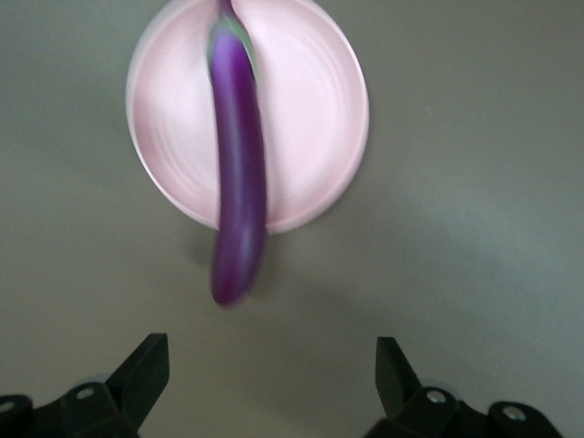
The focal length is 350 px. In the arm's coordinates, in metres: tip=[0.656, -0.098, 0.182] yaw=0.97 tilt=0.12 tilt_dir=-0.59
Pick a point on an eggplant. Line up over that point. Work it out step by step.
Eggplant: pixel (240, 241)
Spot straight below the gripper: (284, 246)
Gap right in the picture ≈ -0.031 m
Gap up in the picture ≈ 0.025 m
Picture right, in the arm's axes = (cos(yaw), sin(yaw)) = (cos(0.97), sin(0.97)) = (0.565, 0.825)
Picture up, in the arm's axes = (-sin(yaw), cos(yaw)) = (-0.825, 0.565)
Move = gap right × picture right + gap up × picture up = -0.031 × (0.565, 0.825) + 0.025 × (-0.825, 0.565) = (-0.038, -0.011) m
Target = tip + move = (0.656, -0.098) + (-0.038, -0.011) = (0.618, -0.109) m
Distance to move = √((-0.038)² + (-0.011)²) = 0.040 m
Lined up to begin with (within 0.02 m)? 0.040 ≥ 0.02, so no
